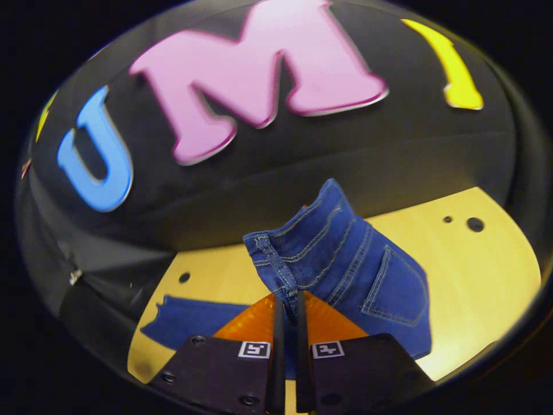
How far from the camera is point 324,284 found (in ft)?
0.458

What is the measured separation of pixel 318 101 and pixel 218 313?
0.531 metres

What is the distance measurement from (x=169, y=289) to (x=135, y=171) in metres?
0.458

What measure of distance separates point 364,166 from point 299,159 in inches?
5.37

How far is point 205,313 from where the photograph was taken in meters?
0.363

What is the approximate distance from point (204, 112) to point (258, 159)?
5.61 inches

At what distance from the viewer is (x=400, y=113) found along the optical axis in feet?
0.788

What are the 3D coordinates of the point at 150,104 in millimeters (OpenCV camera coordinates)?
(-244, -226, 237)

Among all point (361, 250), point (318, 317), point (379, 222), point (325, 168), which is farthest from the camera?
point (379, 222)

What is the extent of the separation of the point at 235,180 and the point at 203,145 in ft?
0.350

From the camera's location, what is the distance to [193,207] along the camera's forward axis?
434 millimetres

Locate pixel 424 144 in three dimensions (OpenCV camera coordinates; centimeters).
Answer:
(31.3, -15.6, 27.9)

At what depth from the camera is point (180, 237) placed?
530 mm

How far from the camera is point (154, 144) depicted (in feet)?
0.976

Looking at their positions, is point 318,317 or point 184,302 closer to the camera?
point 318,317

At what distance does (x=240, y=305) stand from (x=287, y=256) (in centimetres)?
30.4

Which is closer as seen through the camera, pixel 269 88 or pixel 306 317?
pixel 306 317

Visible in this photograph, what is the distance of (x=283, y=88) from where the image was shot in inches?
9.13

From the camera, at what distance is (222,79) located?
0.719 feet

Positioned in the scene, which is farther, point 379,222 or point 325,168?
point 379,222

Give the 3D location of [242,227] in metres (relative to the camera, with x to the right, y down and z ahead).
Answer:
(-0.095, 0.062, 0.500)

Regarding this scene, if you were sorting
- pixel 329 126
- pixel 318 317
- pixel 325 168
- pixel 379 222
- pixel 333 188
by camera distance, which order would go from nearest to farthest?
pixel 318 317
pixel 333 188
pixel 329 126
pixel 325 168
pixel 379 222

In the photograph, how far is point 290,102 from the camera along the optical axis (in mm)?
250
